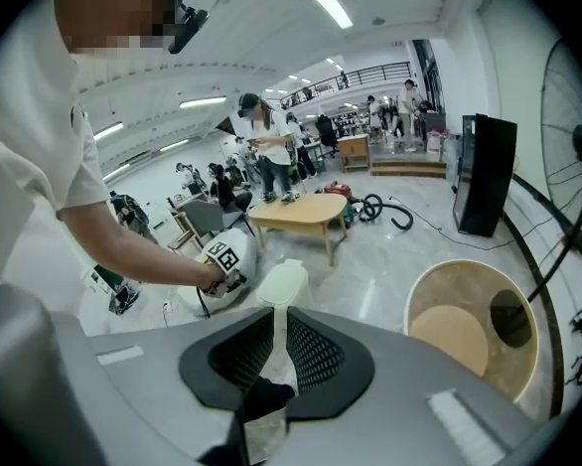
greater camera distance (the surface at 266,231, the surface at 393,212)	The surface at 266,231.
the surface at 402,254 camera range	1.11m.
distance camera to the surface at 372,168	2.78m.
